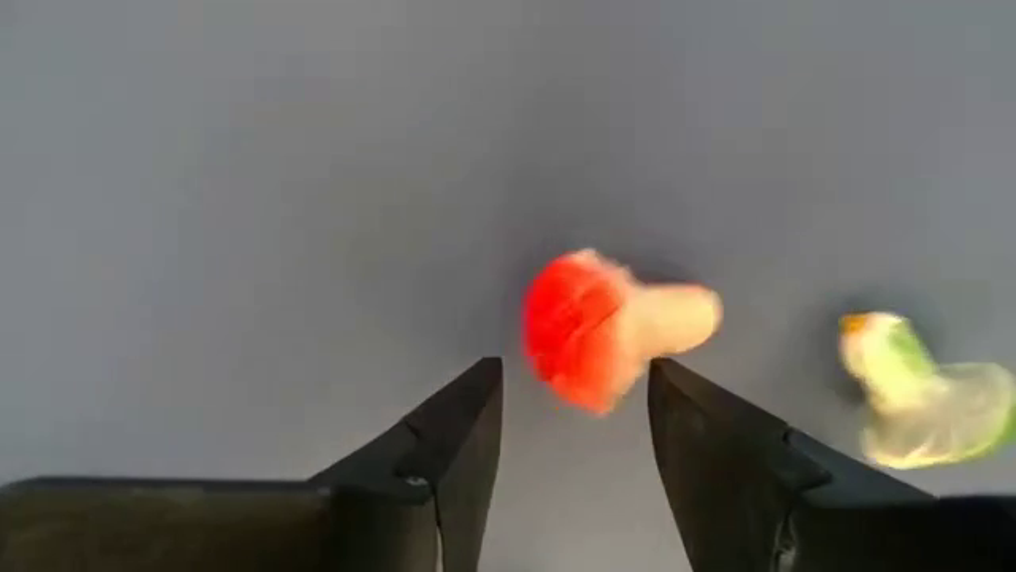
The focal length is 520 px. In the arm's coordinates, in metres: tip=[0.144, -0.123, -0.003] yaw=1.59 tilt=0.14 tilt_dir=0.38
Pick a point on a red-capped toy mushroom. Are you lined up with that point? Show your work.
Red-capped toy mushroom: at (611, 328)
Where the gripper would land: (553, 350)
Error right in the picture ≈ 0.013 m
Error up in the picture ≈ 0.007 m
Picture right, in the arm's axes = (cos(yaw), sin(yaw)) = (cos(1.59), sin(1.59)) = (-0.019, 1.000)
Picture up, in the arm's axes = (-sin(yaw), cos(yaw)) = (-1.000, -0.019)
Move = error right × picture right + error up × picture up = 0.013 × (-0.019, 1.000) + 0.007 × (-1.000, -0.019) = (-0.007, 0.013) m
New position = tip + move = (0.144, -0.123) + (-0.007, 0.013) = (0.137, -0.110) m
Distance to move = √((-0.007)² + 0.013²) = 0.015 m
Lined up (within 0.02 m)? 0.015 < 0.02, so yes
